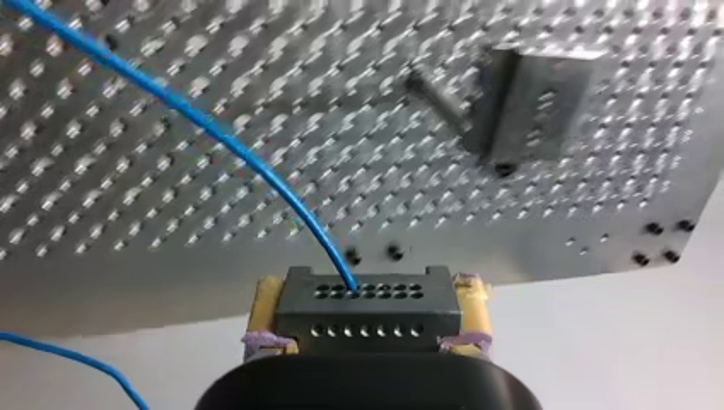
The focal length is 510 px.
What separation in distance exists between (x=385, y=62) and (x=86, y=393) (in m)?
0.261

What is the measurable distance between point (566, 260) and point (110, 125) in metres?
0.326

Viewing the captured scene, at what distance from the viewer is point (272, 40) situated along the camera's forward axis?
0.258 meters

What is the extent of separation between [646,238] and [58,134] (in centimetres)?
40.8

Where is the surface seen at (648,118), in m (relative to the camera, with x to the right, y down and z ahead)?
(0.190, -0.068, 0.346)

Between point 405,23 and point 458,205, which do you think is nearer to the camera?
point 405,23

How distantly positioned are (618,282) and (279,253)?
25.8 centimetres

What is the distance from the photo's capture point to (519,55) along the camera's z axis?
0.556 ft

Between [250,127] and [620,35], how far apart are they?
0.225 metres

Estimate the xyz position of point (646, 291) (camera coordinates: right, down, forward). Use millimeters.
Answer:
(224, 57, 410)

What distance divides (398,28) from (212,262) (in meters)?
0.174

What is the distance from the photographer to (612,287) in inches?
15.40

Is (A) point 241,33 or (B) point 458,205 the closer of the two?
(A) point 241,33

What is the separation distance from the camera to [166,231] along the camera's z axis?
0.297 meters

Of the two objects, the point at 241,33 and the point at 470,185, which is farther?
the point at 470,185

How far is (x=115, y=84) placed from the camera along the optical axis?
0.249m

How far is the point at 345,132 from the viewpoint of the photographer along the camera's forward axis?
29.4 cm

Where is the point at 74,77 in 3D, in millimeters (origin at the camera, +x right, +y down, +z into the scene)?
(-136, -67, 243)

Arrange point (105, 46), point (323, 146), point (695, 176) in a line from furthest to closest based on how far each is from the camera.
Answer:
point (695, 176) → point (323, 146) → point (105, 46)

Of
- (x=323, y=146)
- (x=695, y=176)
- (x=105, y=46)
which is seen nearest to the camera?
(x=105, y=46)

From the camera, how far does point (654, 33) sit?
312mm

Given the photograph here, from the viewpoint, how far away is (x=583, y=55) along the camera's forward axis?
17.6 cm

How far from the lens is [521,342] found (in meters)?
0.394
